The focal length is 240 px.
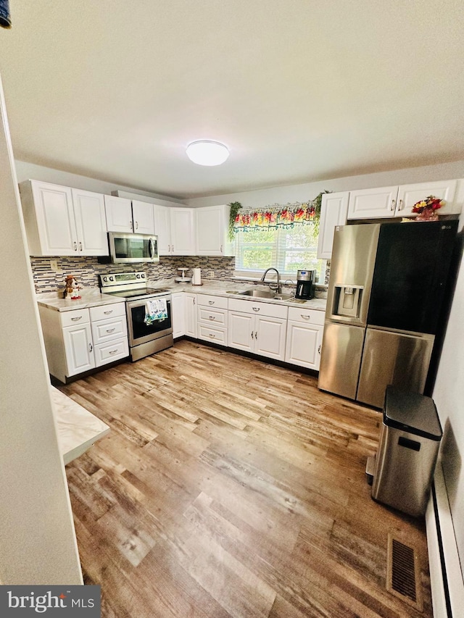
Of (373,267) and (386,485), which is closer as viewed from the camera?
(386,485)

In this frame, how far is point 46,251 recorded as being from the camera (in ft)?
8.46

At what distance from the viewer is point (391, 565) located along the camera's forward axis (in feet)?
3.91

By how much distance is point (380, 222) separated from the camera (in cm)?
260

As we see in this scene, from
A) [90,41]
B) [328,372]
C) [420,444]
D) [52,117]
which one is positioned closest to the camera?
[90,41]

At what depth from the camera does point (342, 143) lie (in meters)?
2.03

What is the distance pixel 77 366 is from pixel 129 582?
2.12 m

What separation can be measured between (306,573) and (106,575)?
95 centimetres

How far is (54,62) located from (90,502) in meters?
2.42

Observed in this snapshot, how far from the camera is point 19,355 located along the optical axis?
547mm

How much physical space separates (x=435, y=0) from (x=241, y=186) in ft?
8.96

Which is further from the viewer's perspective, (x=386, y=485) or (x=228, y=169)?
(x=228, y=169)

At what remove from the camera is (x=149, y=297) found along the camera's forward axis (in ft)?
11.0

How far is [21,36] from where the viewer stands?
106 cm

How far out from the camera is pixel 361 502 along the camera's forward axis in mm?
1490

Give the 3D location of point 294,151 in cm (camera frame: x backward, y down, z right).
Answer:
(-222, -145, 58)

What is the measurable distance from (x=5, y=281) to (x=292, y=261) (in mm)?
3338

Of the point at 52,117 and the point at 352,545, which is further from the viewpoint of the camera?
the point at 52,117

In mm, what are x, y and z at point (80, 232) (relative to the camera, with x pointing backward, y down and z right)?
(-2850, -913, -1796)

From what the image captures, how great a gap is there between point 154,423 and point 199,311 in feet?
6.51

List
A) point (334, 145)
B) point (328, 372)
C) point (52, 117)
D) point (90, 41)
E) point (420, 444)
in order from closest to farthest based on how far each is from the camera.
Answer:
1. point (90, 41)
2. point (420, 444)
3. point (52, 117)
4. point (334, 145)
5. point (328, 372)

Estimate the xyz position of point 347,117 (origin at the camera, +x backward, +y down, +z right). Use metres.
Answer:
(-1.62, -1.30, 0.78)

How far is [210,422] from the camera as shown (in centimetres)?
214
